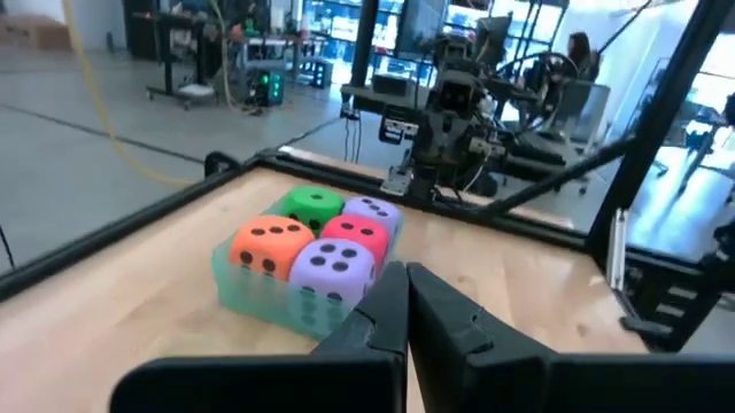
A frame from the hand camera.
Left or right: which lateral move takes the gripper toward the purple die located at 334,264? Format: JSON
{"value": "left"}
Does the orange die located at 273,243 fall outside a 9.3in radius around the gripper's fingertips? Format: JSON
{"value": true}
Assess: does a 5in forward motion of the gripper take the fingertips past the purple die located at 334,264? Format: JSON
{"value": false}
